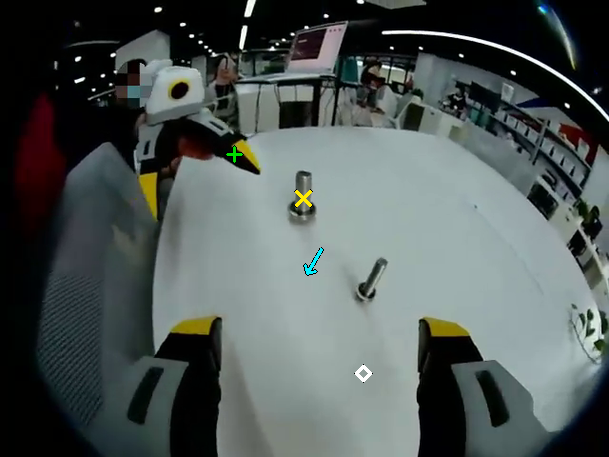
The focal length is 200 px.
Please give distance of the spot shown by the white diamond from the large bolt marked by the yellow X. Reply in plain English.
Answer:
The straight-line distance between the spot shown by the white diamond and the large bolt marked by the yellow X is 7.9in.
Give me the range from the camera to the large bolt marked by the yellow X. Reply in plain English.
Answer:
The large bolt marked by the yellow X has a depth from the camera of 9.5in.
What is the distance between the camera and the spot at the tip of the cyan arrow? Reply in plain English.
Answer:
From the lens, the spot at the tip of the cyan arrow is about 8.3in away.
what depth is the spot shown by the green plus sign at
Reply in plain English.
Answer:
From the viewpoint of this photo, the spot shown by the green plus sign is 8.0in away.
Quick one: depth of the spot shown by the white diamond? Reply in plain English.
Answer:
The spot shown by the white diamond has a depth from the camera of 5.5in.
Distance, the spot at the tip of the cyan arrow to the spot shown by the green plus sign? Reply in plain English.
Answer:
The spot at the tip of the cyan arrow and the spot shown by the green plus sign sit about 6.1in from each other.
